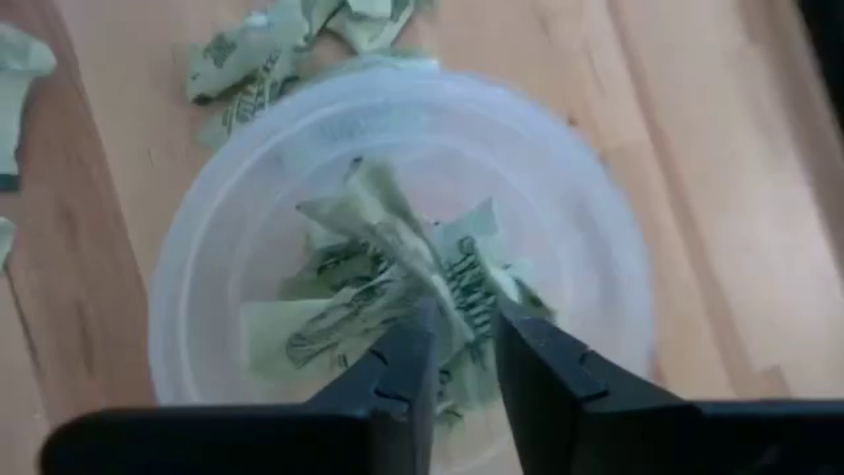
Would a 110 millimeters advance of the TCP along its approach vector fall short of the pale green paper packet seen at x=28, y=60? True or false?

False.

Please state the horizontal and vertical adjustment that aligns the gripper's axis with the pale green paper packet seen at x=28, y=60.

Left by 161 millimeters, then up by 62 millimeters.

